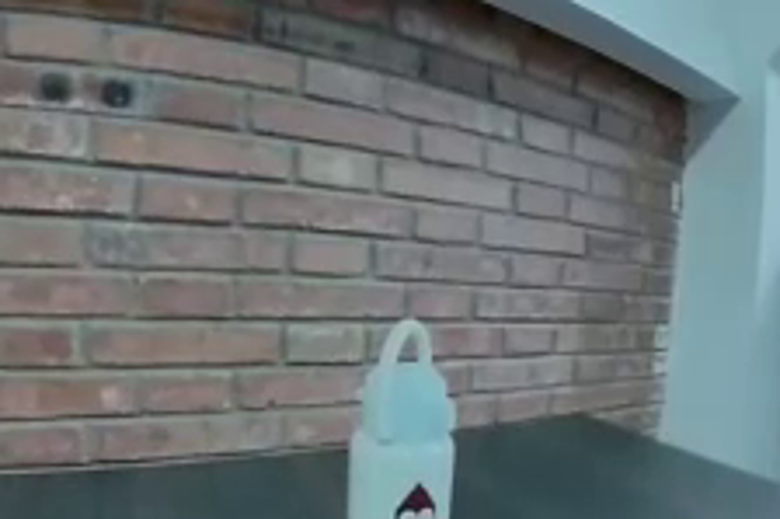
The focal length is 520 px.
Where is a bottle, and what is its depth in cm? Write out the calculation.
Position in the image: (402, 447)
Opposite edges: (353, 449), (454, 454)
Size in the image = sqrt((454 - 353)^2 + (454 - 449)^2) = 101 px
True size: about 7.7 cm
Depth = focal length * true size / size in the image = 520 * 7.7 / 101 = 39.6 cm
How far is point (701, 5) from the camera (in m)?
0.856
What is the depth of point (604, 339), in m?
0.985
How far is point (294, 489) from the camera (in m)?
0.573
